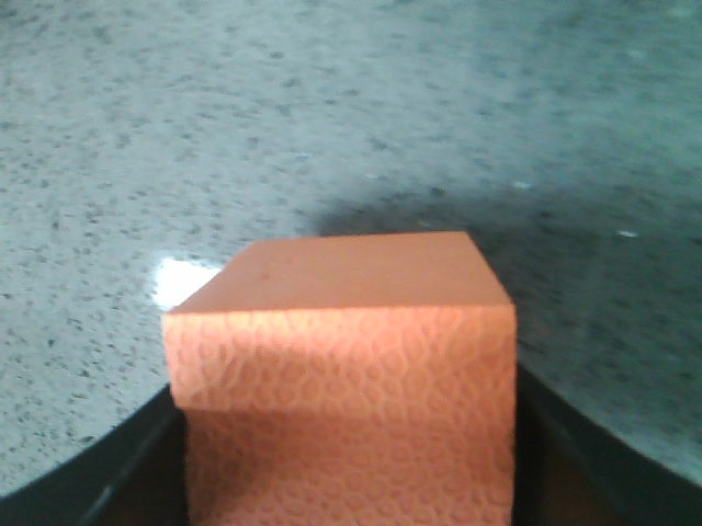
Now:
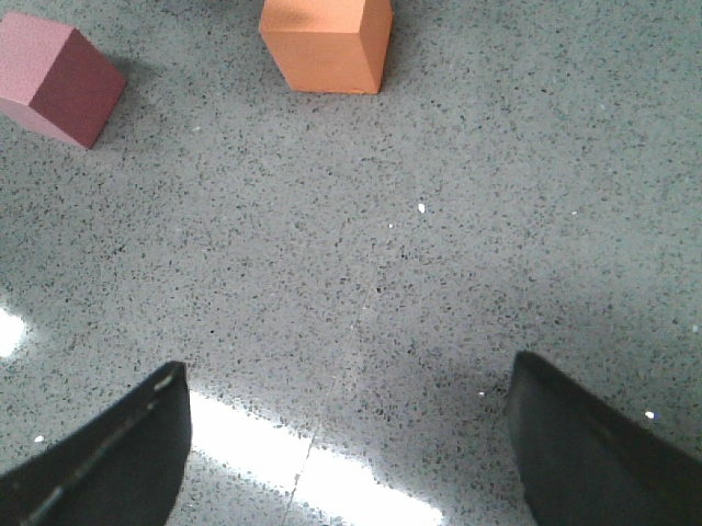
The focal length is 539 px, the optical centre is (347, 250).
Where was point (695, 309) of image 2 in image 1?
out of view
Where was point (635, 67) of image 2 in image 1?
out of view
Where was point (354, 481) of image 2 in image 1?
out of view
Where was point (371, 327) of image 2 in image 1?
out of view
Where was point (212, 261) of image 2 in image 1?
out of view
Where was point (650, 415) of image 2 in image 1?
out of view
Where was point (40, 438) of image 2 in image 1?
out of view
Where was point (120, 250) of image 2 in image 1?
out of view
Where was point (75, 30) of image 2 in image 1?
out of view
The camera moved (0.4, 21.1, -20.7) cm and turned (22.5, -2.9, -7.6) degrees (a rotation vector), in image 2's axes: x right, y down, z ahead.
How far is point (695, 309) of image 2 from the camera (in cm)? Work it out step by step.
Match in image 1: out of view, so can't triangulate
Depth ≈ 27.4 cm
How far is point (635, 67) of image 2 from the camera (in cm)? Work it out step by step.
Match in image 1: out of view, so can't triangulate
Depth ≈ 32.0 cm
